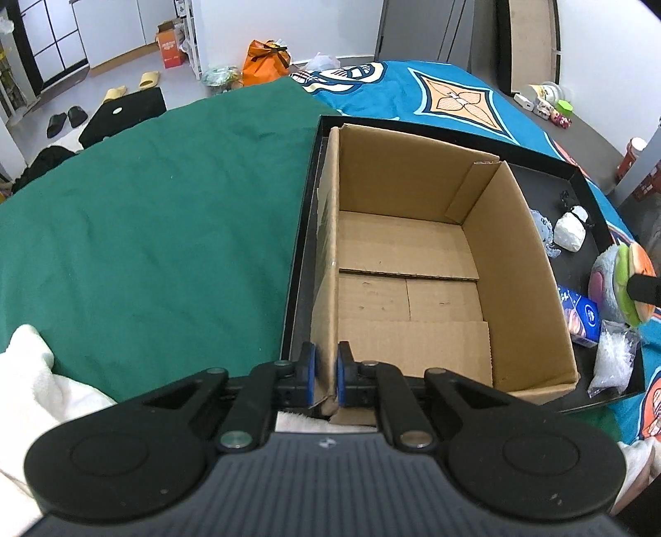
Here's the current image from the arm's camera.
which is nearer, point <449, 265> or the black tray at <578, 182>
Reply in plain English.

Point <449, 265>.

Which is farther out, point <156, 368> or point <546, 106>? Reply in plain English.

The more distant is point <546, 106>.

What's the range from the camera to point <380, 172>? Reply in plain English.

0.237 m from the camera.

